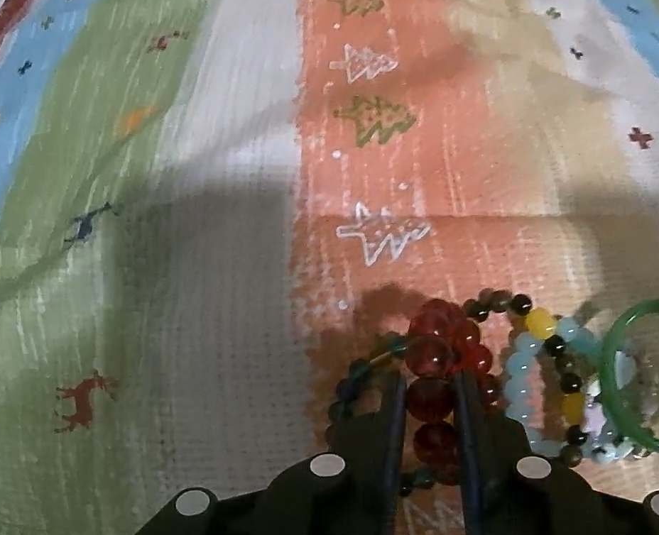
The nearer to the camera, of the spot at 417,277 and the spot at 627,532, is the spot at 627,532.
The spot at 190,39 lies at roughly 268mm from the camera.
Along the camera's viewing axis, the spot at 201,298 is 185mm out.
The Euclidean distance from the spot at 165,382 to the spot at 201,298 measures 39mm.
